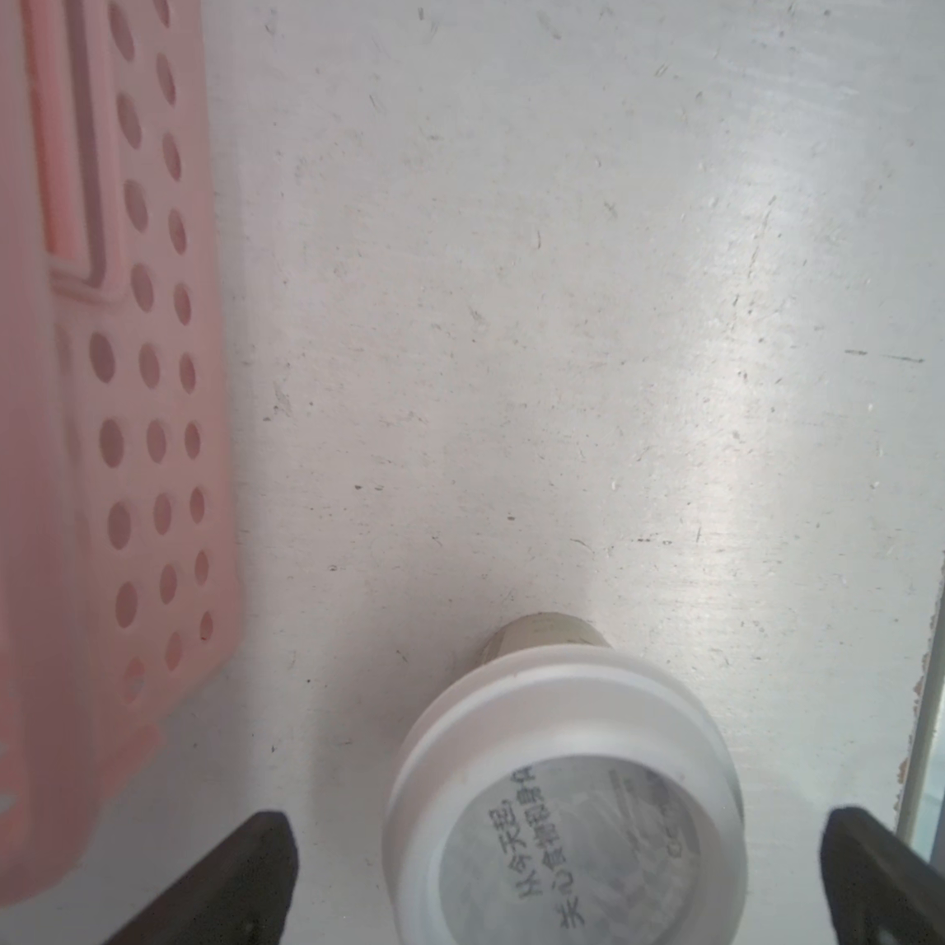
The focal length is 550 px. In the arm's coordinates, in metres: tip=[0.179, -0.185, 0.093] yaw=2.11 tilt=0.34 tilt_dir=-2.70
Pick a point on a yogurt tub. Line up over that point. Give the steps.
Yogurt tub: pixel (612, 806)
Where the gripper would land: (526, 803)
Offset right in the picture ~ 0.016 m
Offset up in the picture ~ -0.001 m
Picture right, in the arm's axes = (cos(yaw), sin(yaw)) = (cos(2.11), sin(2.11)) = (-0.513, 0.858)
Picture up, in the arm's axes = (-sin(yaw), cos(yaw)) = (-0.858, -0.513)
Move = offset right * picture right + offset up * picture up = 0.016 * (-0.513, 0.858) + (-0.001) * (-0.858, -0.513) = (-0.007, 0.014) m
Target = tip + move = (0.179, -0.185) + (-0.007, 0.014) = (0.172, -0.171) m
Distance to move = sqrt((-0.007)**2 + 0.014**2) = 0.016 m
Already lined up (within 0.02 m)? 0.016 < 0.02, so yes
